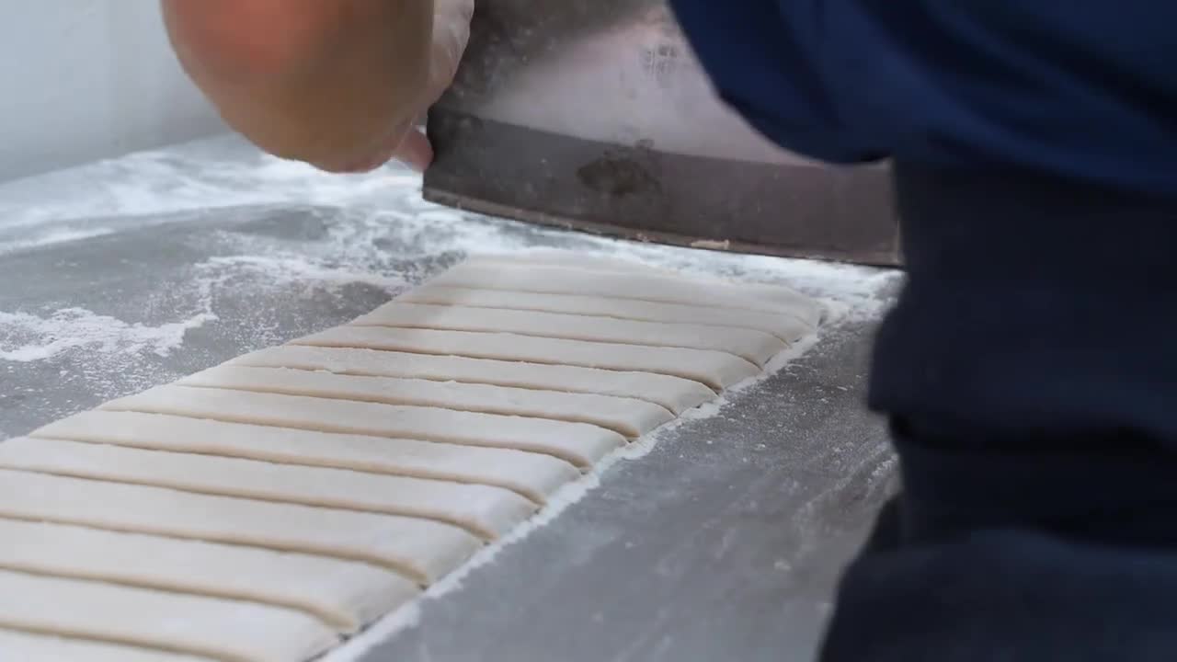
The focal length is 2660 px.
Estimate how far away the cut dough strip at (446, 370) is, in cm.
111.2
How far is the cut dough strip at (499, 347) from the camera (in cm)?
113.3
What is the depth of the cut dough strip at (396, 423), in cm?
106.8
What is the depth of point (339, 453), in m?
1.05
